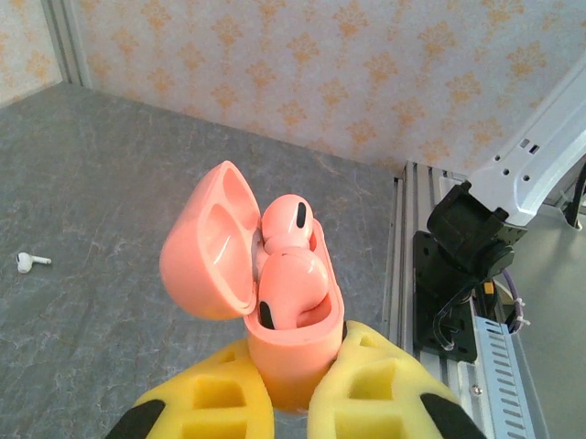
camera to point (244, 141) distance pls
[millimeters]

I'd say 673 mm.

Find the distance between point (41, 405) and the camera. [millimeters]

It's about 303 mm away.

depth from camera for point (374, 299)
[millimeters]

Point (374, 299) sits about 443 mm away.

What's the camera depth reading for point (482, 277) in millimeters?

I'd say 385 mm.

